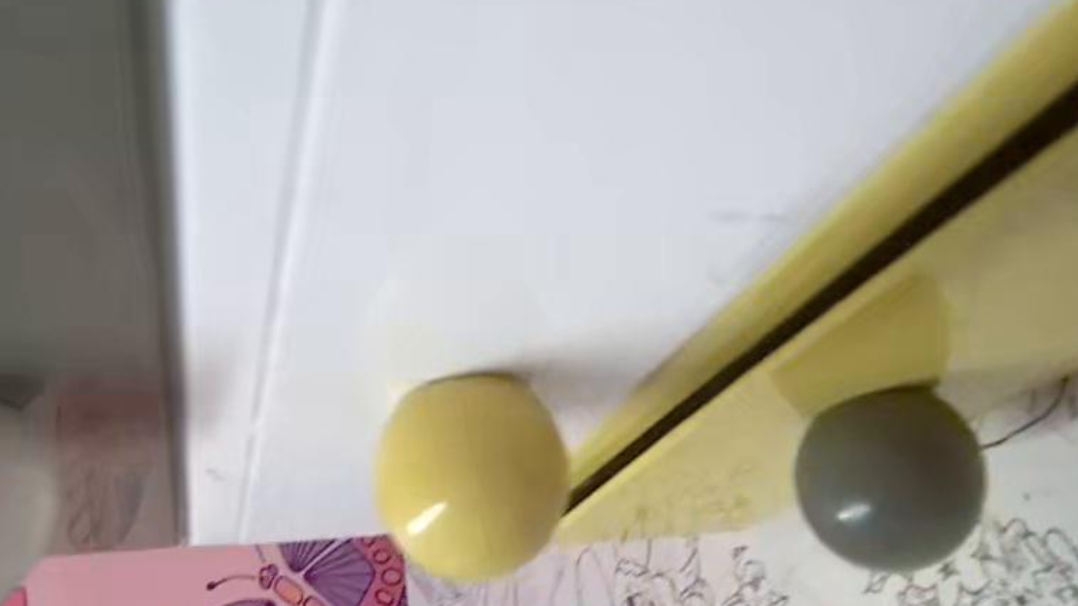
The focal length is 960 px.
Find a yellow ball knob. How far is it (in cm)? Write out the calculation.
Pixel: (473, 448)
Opposite edges: (376, 478), (567, 478)
Size in the image = 567 − 376 = 191 px
Actual size ≈ 2.7 cm
Depth = focal length × actual size / size in the image = 960 × 2.7 / 191 = 13.6 cm
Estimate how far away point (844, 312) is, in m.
0.125
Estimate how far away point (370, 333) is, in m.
0.118
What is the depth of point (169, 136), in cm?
8.0
